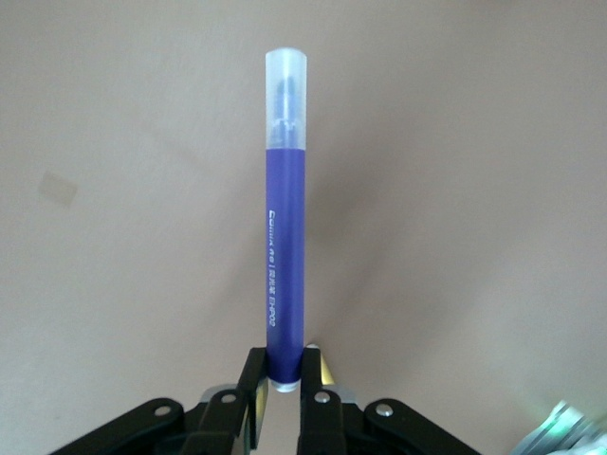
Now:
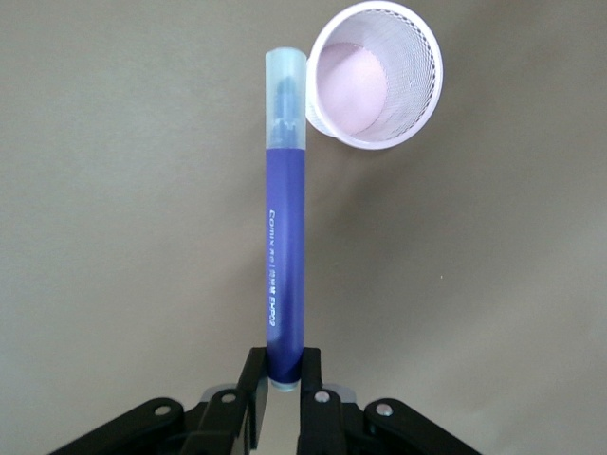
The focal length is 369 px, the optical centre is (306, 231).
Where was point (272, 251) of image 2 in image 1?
moved
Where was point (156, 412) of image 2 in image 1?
on the gripper
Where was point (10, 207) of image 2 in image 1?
[258, 60]
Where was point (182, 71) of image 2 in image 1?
out of view
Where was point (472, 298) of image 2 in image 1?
out of view
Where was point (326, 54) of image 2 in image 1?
out of view
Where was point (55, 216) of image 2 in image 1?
hidden
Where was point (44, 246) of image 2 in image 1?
hidden
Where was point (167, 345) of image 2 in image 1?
[413, 175]
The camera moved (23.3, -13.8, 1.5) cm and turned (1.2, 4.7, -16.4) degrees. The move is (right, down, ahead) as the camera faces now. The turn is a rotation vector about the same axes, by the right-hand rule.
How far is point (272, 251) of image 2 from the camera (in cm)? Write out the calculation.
Same point in image 1: it moved, so can't triangulate
Depth ≈ 14.4 cm
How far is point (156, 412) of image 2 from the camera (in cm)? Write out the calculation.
Same point in image 1: it moves with the camera, so can't triangulate
Depth ≈ 10.7 cm
